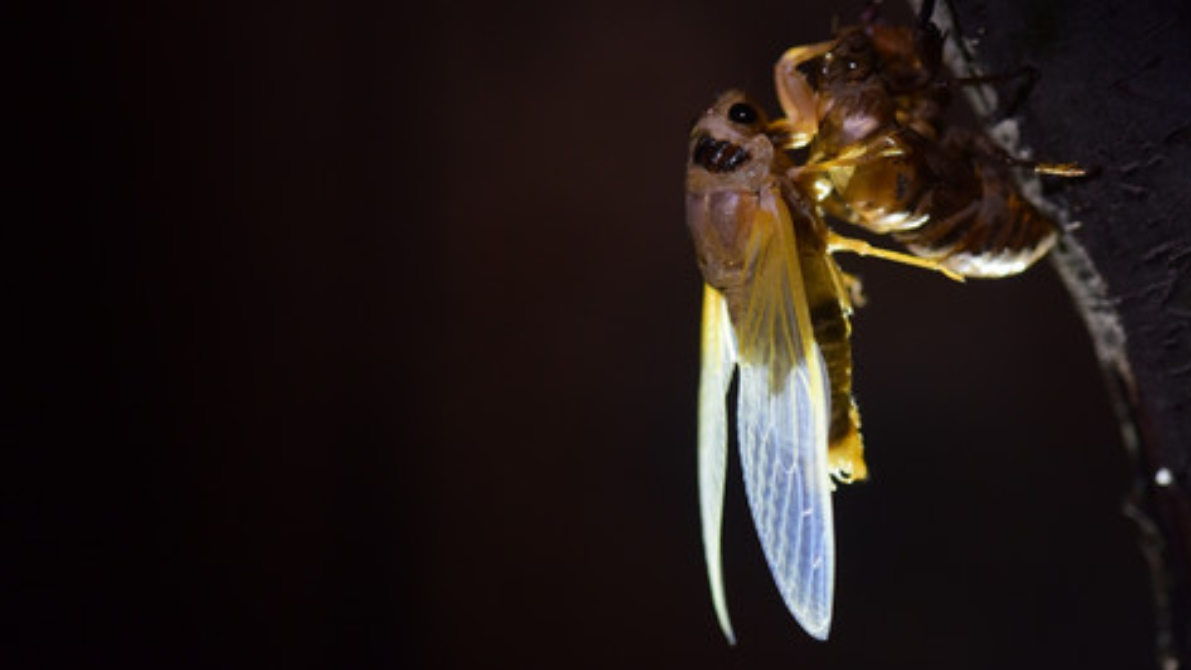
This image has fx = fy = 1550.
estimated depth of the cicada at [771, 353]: 6.2in
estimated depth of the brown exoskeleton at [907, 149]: 6.2in
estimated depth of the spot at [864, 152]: 6.2in
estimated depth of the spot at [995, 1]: 4.7in
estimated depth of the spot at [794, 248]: 6.3in
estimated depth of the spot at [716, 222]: 6.5in
